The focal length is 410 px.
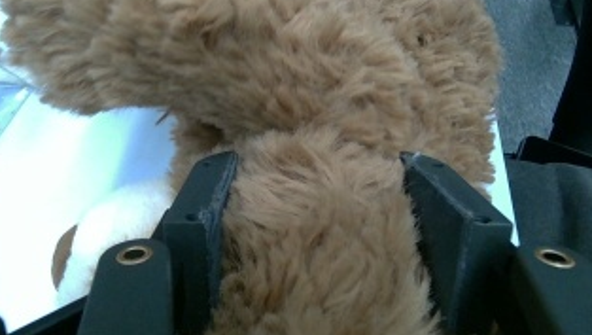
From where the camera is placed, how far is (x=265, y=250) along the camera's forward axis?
0.282ft

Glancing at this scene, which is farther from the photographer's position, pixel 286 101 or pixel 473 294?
pixel 286 101

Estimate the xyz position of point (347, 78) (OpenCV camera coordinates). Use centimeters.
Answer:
(1.5, -2.6, 11.8)

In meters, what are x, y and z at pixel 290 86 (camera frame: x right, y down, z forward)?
(-0.002, -0.022, 0.113)

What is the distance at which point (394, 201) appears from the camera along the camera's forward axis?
0.09m

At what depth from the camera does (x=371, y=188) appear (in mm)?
96

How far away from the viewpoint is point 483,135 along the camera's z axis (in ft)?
0.47

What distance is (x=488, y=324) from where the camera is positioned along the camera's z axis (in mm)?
77

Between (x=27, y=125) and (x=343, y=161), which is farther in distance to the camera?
(x=27, y=125)

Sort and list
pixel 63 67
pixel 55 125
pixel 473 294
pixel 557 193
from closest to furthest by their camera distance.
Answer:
1. pixel 473 294
2. pixel 63 67
3. pixel 55 125
4. pixel 557 193

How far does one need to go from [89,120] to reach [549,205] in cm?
32.8

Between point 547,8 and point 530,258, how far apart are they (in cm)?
146.8

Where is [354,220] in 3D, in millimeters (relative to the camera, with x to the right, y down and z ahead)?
(13, 12, 91)

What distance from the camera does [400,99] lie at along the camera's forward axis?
12.0 centimetres

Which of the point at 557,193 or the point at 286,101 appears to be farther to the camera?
the point at 557,193

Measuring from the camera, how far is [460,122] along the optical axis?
13.7cm

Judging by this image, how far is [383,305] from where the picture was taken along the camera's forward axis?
0.08m

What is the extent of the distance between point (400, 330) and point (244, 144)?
0.06 meters

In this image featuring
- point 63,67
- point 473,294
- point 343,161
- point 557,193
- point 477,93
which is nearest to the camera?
point 473,294

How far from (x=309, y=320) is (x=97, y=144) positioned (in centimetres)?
20.0

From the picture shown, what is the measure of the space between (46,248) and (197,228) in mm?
172

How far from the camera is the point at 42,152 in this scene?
9.23 inches
